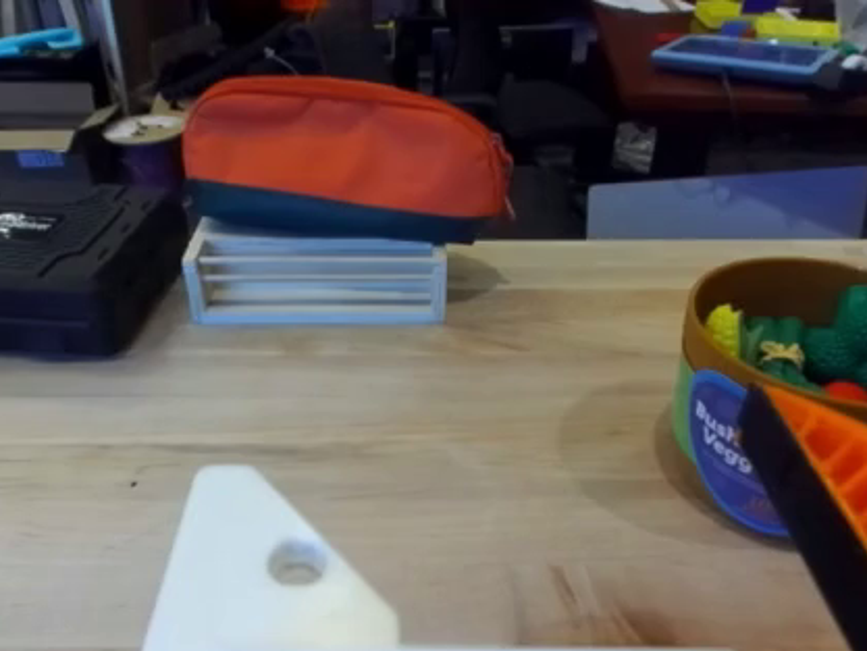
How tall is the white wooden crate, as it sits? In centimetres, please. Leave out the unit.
5.6
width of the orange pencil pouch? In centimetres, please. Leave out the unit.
10.1
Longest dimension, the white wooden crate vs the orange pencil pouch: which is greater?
orange pencil pouch
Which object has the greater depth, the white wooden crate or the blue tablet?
blue tablet
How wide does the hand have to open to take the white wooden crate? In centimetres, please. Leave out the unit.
6.1
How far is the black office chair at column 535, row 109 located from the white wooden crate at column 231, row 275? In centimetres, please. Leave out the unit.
185.0
